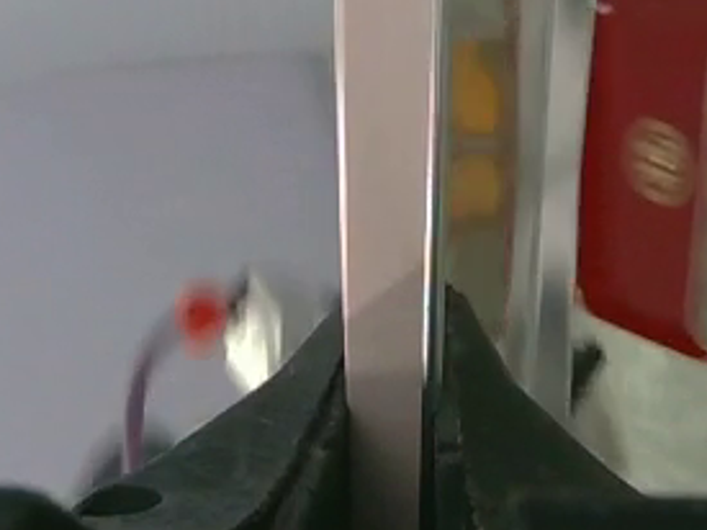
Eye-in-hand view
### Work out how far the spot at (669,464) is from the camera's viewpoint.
Roughly 714 millimeters from the viewpoint.

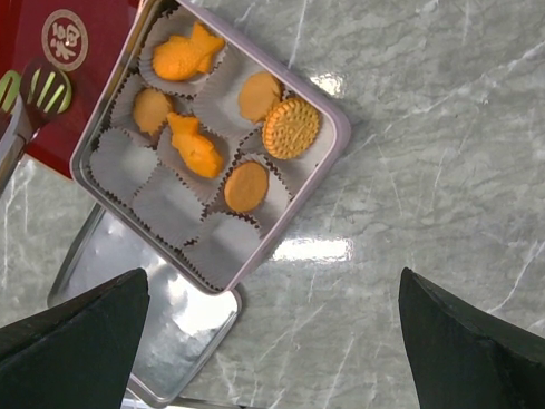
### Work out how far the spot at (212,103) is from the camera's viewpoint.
Roughly 372 millimeters from the viewpoint.

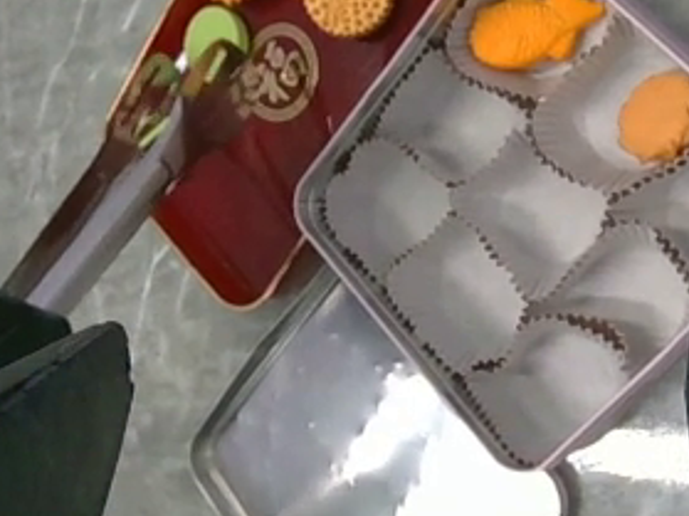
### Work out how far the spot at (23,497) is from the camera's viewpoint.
Roughly 117 millimeters from the viewpoint.

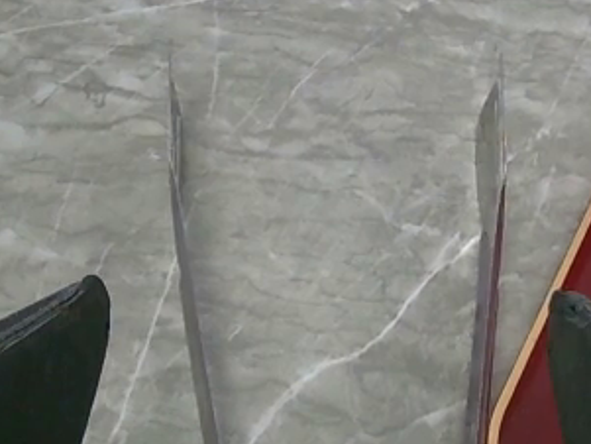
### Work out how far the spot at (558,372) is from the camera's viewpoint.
Roughly 138 millimeters from the viewpoint.

